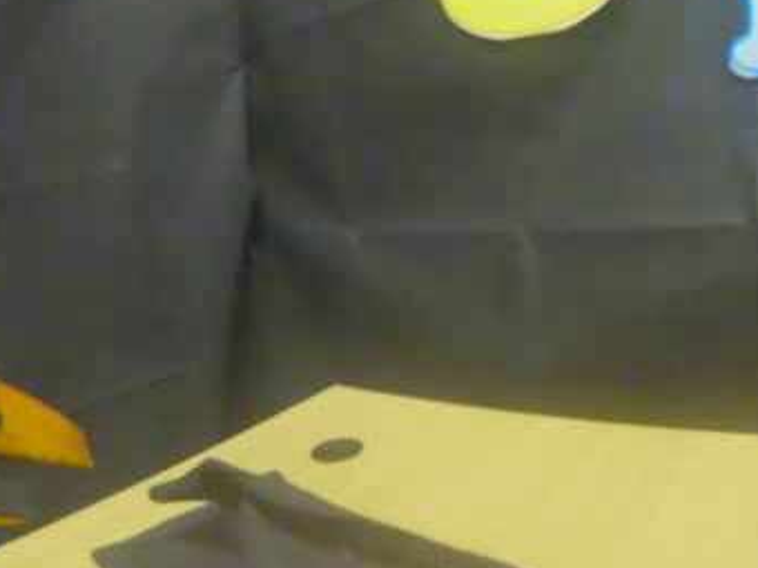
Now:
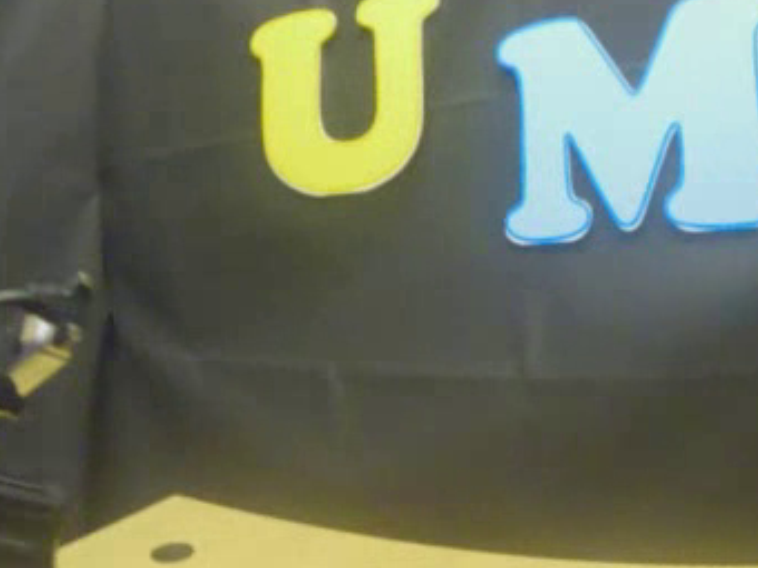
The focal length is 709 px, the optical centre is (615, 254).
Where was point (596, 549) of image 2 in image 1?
out of view
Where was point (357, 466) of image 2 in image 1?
[551, 341]
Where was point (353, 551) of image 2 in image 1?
[548, 436]
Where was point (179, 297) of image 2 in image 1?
[339, 168]
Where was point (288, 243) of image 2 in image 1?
[466, 97]
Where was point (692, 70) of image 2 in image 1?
out of view
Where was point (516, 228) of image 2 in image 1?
[742, 58]
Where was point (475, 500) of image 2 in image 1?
[692, 373]
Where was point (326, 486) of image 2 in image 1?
[511, 367]
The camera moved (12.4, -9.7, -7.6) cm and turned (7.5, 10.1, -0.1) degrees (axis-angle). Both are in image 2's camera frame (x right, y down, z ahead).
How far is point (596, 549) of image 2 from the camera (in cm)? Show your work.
Same point in image 1: out of view, so can't triangulate
Depth by eye ≈ 78.6 cm
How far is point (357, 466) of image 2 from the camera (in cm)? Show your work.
Same point in image 1: (551, 341)
Lens distortion: too large to triangulate
Depth by eye ≈ 87.4 cm
